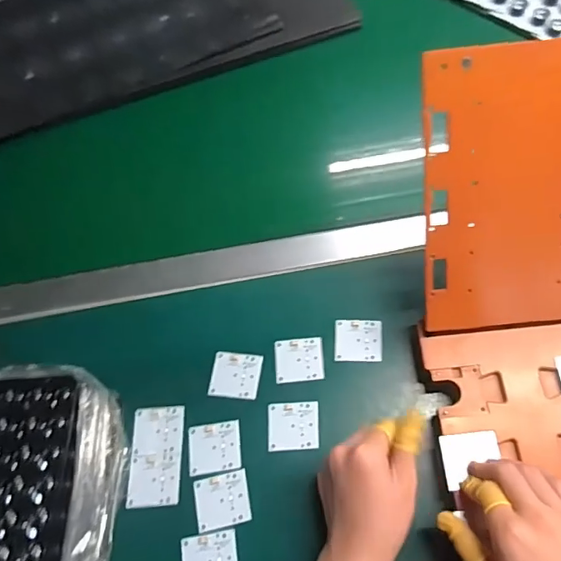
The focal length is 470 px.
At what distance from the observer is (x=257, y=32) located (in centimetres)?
68.9

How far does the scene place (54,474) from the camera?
379 mm

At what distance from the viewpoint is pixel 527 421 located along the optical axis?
0.39m

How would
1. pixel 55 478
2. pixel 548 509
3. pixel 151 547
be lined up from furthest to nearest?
pixel 151 547
pixel 55 478
pixel 548 509

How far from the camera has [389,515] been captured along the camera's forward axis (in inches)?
13.16

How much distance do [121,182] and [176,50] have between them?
203 millimetres

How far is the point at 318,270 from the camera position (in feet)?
1.88

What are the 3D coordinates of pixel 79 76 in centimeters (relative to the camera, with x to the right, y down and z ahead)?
(-26.9, -27.7, 69.2)

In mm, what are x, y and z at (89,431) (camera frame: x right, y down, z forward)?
(-158, 129, 410)

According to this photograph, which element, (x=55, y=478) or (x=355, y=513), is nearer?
(x=355, y=513)

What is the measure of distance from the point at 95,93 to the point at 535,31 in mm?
607

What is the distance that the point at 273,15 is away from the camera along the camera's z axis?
0.69 meters

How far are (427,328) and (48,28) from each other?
0.69 meters

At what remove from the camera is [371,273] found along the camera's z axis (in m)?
0.56

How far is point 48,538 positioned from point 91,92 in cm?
56.0

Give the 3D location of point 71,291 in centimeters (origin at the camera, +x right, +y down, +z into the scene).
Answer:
(-23.5, 1.5, 56.7)

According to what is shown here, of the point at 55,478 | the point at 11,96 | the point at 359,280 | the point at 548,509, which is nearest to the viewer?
the point at 548,509

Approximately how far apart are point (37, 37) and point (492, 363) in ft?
2.45

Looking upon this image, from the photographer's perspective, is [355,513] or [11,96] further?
[11,96]

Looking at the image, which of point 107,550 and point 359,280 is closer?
point 107,550

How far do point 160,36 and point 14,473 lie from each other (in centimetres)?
58.0

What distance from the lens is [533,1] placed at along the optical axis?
63.3 centimetres

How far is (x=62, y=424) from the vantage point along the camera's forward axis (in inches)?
15.61
